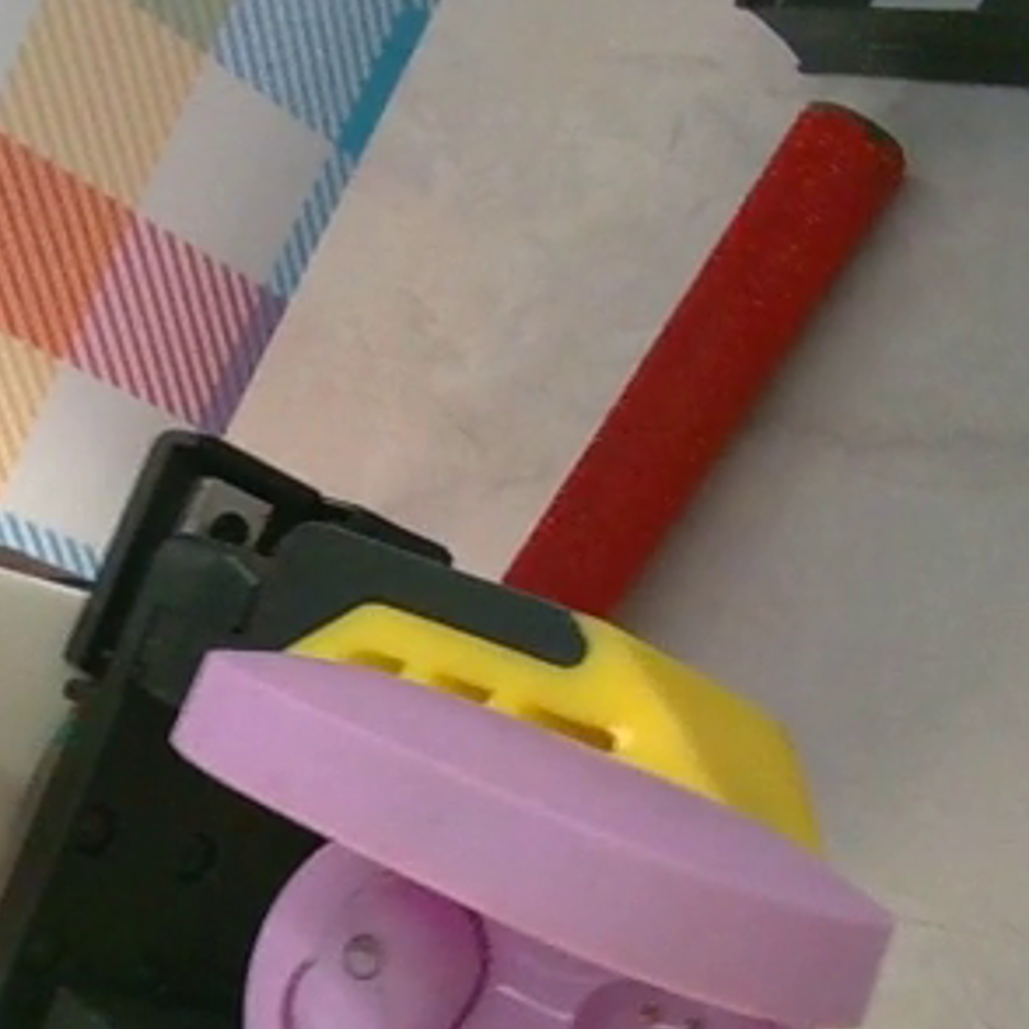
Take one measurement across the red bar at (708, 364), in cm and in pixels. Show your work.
True size ≈ 3.9 cm
Endpoints: (660, 333), (760, 398)
Apparent size = √((760 − 660)² + (398 − 333)²) = 119 px
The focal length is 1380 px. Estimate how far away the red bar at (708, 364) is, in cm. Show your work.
Distance from the camera = focal length × true size / apparent size = 1380 × 3.9 / 119 = 45.2 cm
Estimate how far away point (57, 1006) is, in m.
0.161
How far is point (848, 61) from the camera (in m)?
0.466
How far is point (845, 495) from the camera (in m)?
0.430
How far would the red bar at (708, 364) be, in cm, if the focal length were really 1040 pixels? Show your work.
Distance from the camera = focal length × true size / apparent size = 1040 × 3.9 / 119 = 34.1 cm
